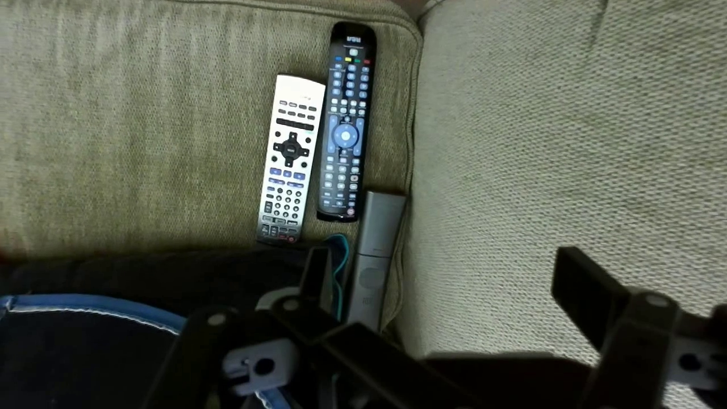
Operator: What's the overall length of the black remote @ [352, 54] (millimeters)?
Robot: about 211 mm
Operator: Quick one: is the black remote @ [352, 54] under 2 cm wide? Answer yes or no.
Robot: no
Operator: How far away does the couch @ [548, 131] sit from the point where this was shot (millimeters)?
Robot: about 263 mm
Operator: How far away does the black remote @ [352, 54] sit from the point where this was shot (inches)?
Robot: about 16.9 in
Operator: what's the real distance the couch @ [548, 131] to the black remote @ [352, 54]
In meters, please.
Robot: about 0.237 m
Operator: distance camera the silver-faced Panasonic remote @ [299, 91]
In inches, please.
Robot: about 17.1 in
